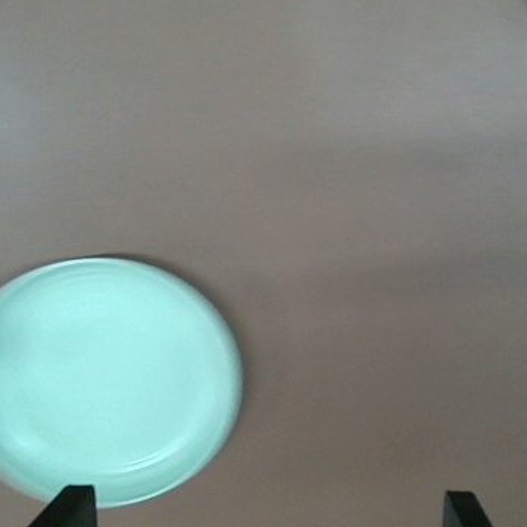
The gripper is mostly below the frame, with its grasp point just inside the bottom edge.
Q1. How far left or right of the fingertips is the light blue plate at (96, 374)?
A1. 15.5 centimeters left.

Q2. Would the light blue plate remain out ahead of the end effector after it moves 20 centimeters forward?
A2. yes

